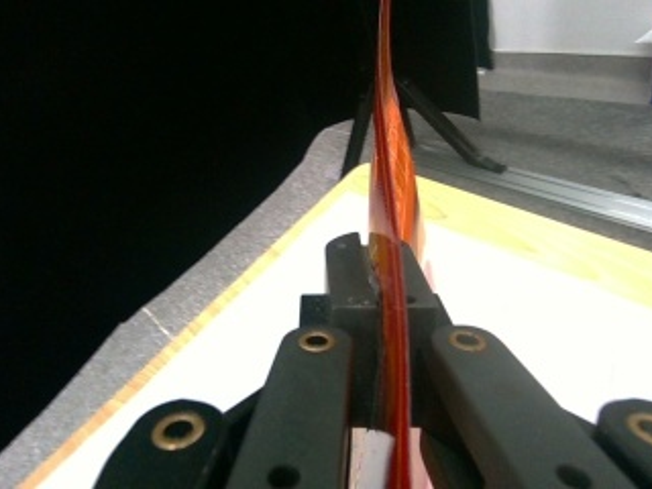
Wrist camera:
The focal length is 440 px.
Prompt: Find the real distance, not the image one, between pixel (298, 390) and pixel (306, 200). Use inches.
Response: around 55.8 in

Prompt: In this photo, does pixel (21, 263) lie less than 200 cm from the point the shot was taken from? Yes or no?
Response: yes

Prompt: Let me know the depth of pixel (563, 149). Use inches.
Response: around 51.7 in

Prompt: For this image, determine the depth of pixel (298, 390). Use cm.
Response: around 6.1 cm

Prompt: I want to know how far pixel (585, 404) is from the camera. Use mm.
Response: around 270 mm

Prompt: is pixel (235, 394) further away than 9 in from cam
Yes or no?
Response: yes

